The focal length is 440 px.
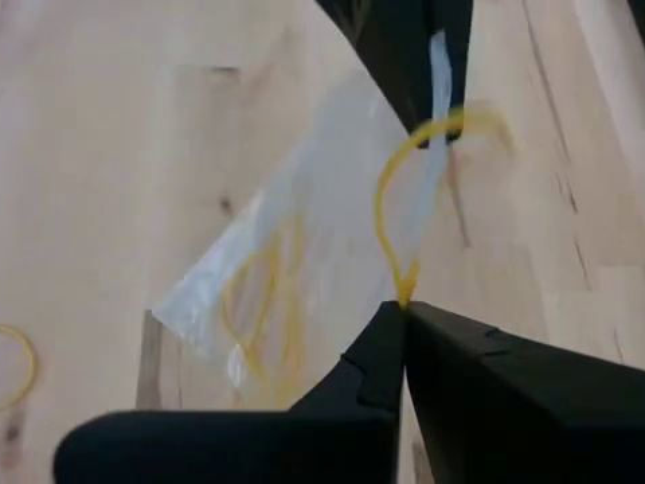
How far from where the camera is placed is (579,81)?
307 millimetres

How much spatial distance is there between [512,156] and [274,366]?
19.9cm

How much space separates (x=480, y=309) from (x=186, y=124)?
0.665 feet

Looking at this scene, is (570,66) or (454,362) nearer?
(454,362)

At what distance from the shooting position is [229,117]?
270 millimetres

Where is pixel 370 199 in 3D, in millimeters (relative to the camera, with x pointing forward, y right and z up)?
(261, 29, 25)

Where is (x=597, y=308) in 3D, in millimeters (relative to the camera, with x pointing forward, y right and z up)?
(243, 163, -39)

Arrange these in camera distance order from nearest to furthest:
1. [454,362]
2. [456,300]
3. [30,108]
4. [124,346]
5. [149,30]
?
1. [454,362]
2. [124,346]
3. [456,300]
4. [30,108]
5. [149,30]

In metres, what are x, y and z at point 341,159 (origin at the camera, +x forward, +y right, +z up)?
(0.266, 0.013, 0.050)

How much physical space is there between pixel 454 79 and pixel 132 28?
0.832 ft

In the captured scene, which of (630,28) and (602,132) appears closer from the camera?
(602,132)

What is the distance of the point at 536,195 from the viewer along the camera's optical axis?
26.8 centimetres

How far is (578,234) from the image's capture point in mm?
260

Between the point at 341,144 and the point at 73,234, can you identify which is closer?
the point at 73,234

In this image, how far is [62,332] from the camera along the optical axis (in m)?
0.218

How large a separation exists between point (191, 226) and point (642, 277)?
27.2 cm

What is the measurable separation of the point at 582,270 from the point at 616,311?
3.0 centimetres

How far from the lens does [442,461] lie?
7.7cm

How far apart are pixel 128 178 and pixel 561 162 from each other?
270 millimetres

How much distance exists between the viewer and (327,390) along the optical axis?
5.8 cm

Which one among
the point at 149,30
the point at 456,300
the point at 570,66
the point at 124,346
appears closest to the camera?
the point at 124,346

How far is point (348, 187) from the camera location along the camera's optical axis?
0.857 feet

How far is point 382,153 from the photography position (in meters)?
0.271
